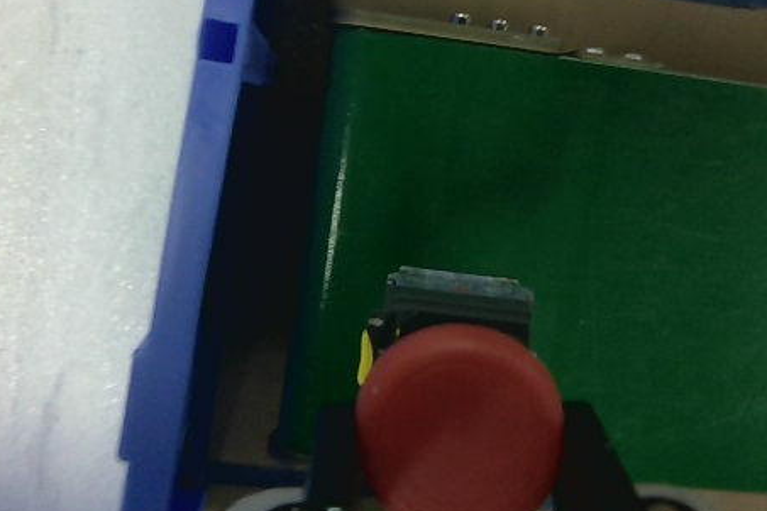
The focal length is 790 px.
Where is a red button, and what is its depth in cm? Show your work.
Pixel: (461, 415)
Opposite edges: (358, 432), (561, 432)
Size in pixels = 561 - 358 = 203 px
Actual size ≈ 3.7 cm
Distance from the camera = focal length × actual size / size in pixels = 790 × 3.7 / 203 = 14.4 cm
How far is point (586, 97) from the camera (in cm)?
27.7
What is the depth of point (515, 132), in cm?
27.5
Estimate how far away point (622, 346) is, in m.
0.284
